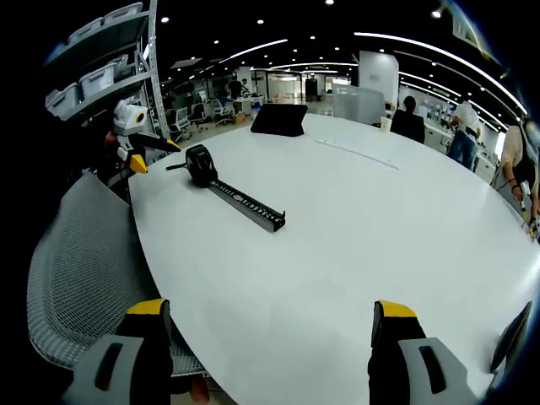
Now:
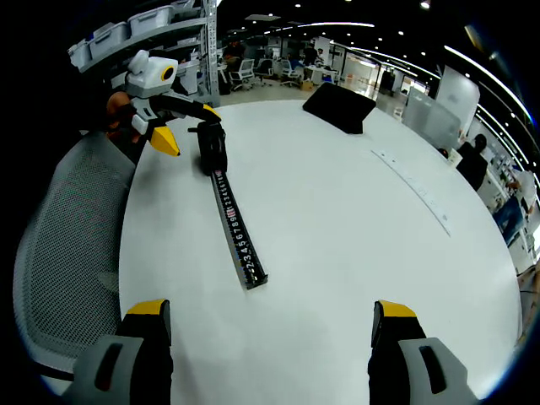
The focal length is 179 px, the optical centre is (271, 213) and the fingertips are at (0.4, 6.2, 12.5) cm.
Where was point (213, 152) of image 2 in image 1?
[202, 170]
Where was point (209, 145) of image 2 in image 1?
[197, 166]
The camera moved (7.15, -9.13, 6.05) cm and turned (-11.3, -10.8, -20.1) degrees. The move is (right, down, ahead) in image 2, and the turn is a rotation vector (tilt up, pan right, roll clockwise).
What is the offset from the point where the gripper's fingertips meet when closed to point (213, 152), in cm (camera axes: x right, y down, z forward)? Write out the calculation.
Same point in image 1: (202, 170)
Lens distortion: small
Corrected for the turn = (202, 170) rotated by (11.3, 10.8, 20.1) degrees = (260, 117)
Disparity in x = 260 - 213 = 47 px
Pixels from centre = 260 - 271 = -11 px
Depth = (focal length * move right - pixels from centre * move ahead) / disparity = (179 * 7.15 - (-11) * 6.05) / 47 = (1279.85 - (-66.55)) / 47 = 1346.4 / 47 = 28.6 cm
Right of the camera ~ -10.0 cm
Down from the camera ~ -10.7 cm
Offset = (right, down, depth) - fingertips = (-10.0, -10.7, 28.6) - (0.4, 6.2, 12.5) = (-10.4, -16.9, 16.1) cm
Would closing now pinch that exact spot? no
